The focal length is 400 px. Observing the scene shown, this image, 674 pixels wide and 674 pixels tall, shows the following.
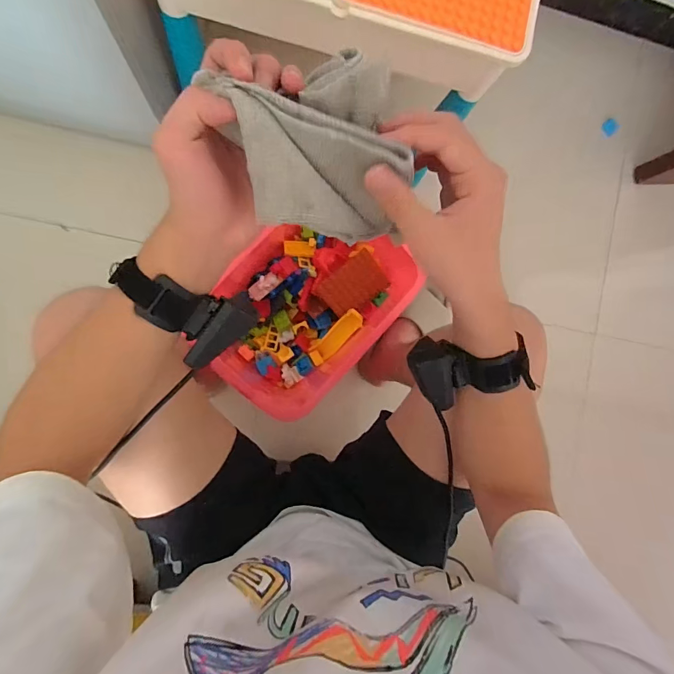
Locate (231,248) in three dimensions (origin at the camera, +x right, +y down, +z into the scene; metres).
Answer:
(-0.080, -0.068, 0.308)

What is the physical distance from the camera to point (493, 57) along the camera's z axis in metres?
0.525

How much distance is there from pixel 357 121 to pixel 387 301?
543 mm

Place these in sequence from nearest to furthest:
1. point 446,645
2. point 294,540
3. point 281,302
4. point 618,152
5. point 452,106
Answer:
1. point 446,645
2. point 294,540
3. point 452,106
4. point 281,302
5. point 618,152

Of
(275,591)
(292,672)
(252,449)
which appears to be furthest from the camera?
(252,449)

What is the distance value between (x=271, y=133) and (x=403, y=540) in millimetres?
493

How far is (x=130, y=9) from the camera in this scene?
1.640 ft

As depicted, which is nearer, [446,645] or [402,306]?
[446,645]

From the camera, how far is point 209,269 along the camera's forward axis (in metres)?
0.306

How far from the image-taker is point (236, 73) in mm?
249

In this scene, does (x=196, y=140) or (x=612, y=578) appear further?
(x=612, y=578)

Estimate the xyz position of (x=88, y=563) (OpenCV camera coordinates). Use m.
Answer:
(-0.158, 0.144, 0.256)

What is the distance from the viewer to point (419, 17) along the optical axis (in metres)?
0.496

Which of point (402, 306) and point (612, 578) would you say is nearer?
point (402, 306)

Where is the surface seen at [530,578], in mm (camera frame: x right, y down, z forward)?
(157, 196, 329)

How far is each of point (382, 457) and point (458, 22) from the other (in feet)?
1.890

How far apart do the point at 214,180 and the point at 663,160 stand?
3.864 feet

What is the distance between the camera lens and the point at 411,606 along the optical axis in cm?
32.6

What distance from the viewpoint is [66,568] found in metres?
0.249

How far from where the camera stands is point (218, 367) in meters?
0.678

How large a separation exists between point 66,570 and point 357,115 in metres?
0.349

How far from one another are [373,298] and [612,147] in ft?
2.669

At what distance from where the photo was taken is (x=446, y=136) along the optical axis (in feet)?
0.885
